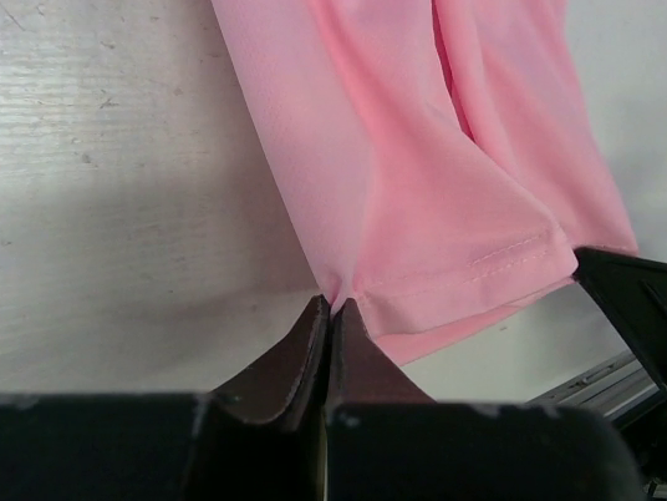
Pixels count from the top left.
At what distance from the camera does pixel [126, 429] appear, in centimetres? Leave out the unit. 3.2
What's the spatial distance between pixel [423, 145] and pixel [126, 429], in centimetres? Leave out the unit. 18.4
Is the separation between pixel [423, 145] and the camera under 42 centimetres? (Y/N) Y
